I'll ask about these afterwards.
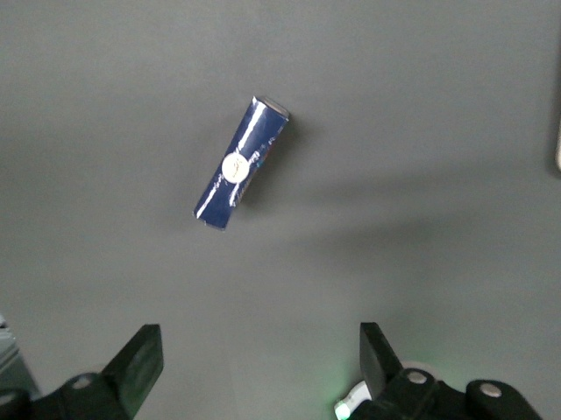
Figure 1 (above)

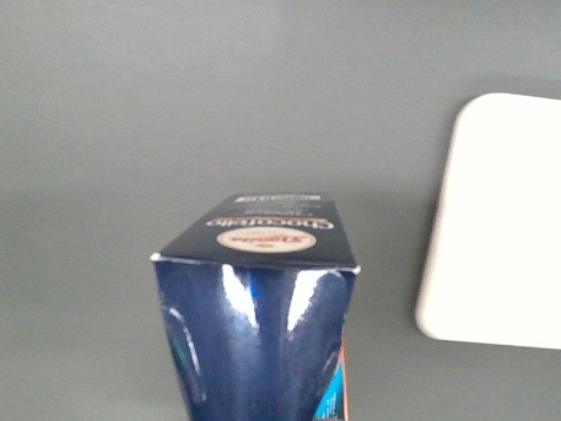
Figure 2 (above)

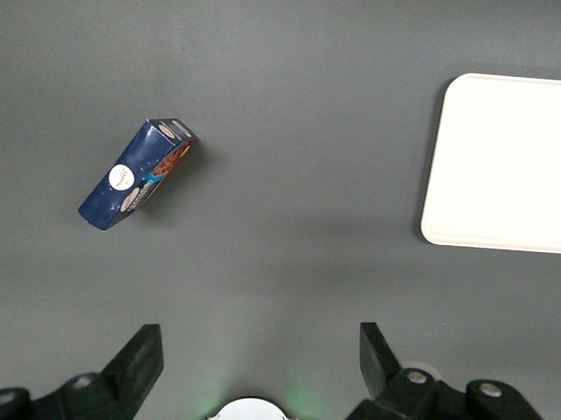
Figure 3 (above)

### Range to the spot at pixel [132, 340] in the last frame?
13.2 cm

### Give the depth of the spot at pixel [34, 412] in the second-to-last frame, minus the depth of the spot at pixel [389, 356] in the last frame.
33.6 cm

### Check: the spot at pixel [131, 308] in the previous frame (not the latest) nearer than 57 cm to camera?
yes

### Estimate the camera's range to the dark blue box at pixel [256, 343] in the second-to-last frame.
9.0 cm

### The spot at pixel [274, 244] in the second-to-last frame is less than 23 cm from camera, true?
yes

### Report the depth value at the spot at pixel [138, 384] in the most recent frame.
12.5 cm

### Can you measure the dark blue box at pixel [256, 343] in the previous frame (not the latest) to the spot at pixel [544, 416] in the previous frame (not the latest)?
48.3 cm

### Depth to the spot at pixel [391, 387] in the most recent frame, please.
9.9 cm

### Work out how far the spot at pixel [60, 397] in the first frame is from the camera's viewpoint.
9.8 cm

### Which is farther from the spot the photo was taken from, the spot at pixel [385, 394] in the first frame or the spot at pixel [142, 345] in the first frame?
the spot at pixel [142, 345] in the first frame

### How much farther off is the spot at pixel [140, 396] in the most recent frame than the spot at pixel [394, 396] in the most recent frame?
3.5 cm

